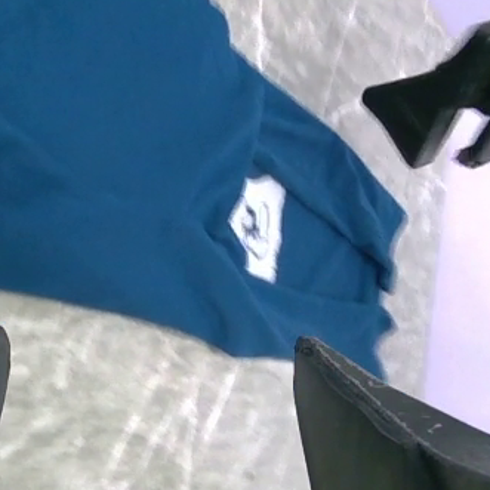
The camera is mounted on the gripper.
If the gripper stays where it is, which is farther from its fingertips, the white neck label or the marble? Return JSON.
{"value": "white neck label"}

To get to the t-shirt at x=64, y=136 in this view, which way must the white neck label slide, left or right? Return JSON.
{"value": "left"}

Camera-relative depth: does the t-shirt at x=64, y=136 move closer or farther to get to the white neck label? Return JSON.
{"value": "farther"}

